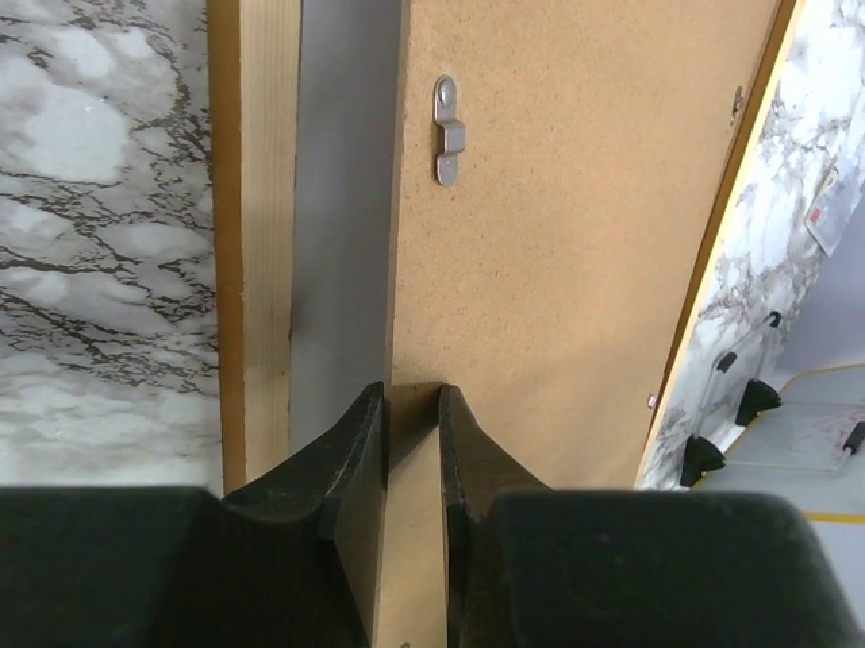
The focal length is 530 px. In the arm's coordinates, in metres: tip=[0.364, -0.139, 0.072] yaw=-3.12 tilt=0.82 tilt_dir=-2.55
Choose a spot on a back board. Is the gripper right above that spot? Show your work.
Back board: at (568, 203)
Spot straight below the gripper: (350, 356)
Offset right in the image ≈ 0.076 m
Offset up in the image ≈ 0.041 m
Image right, in the arm's axes = (cos(yaw), sin(yaw)) = (cos(-3.12), sin(-3.12)) = (-1.000, -0.022)
Image up, in the arm's axes = (-sin(yaw), cos(yaw)) = (0.022, -1.000)
Move = offset right × image right + offset up × image up = 0.076 × (-1.000, -0.022) + 0.041 × (0.022, -1.000) = (-0.075, -0.043) m
Goal = tip + move = (0.364, -0.139) + (-0.075, -0.043) = (0.289, -0.182) m
Length of the move = √((-0.075)² + (-0.043)²) = 0.086 m
Lined up (within 0.02 m)? 0.086 ≥ 0.02, so no
